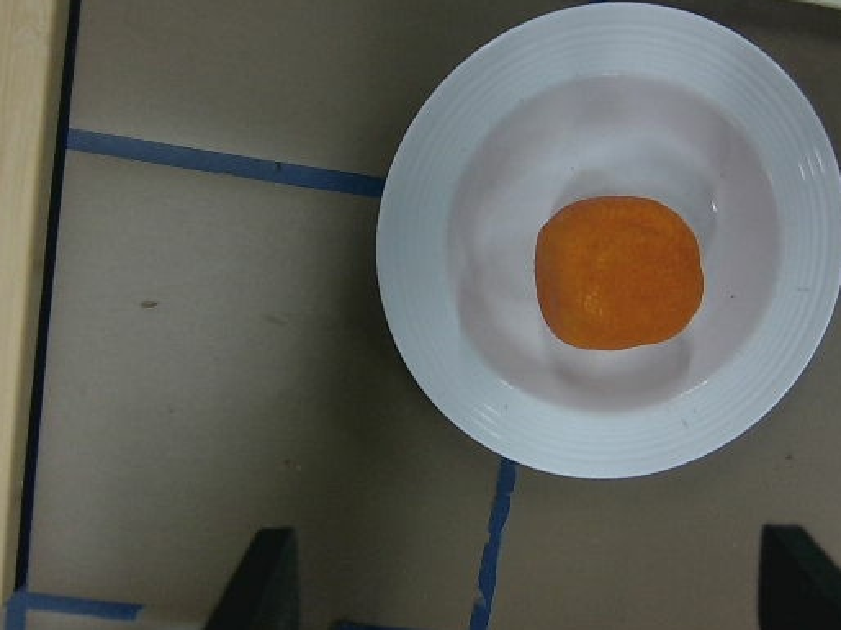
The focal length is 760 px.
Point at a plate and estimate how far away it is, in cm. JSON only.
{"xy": [616, 99], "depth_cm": 35.3}
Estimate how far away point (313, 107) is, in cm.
36.1
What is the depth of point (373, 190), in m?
0.370
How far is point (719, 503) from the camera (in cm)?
41.4
